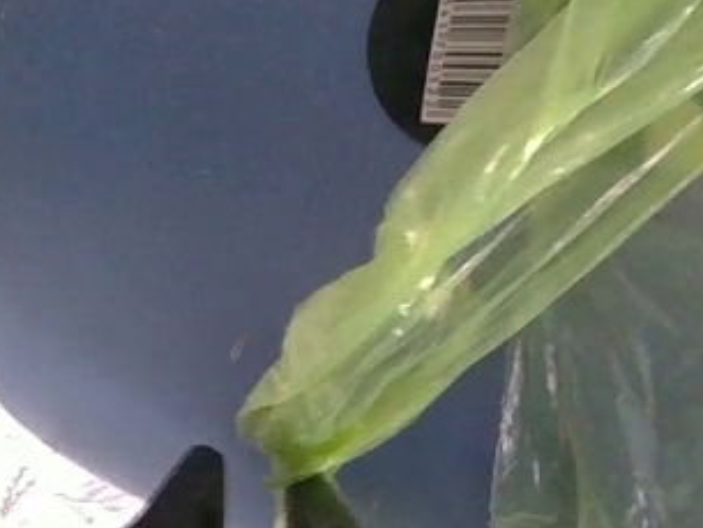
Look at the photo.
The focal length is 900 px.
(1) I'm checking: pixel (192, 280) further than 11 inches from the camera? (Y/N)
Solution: N
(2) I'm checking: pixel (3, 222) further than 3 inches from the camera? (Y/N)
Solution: Y
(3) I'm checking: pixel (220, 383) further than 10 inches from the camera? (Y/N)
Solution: N
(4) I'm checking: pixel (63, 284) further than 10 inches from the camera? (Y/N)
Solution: N
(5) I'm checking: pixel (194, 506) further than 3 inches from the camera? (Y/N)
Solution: Y
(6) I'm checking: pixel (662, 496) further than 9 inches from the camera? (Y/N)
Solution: N
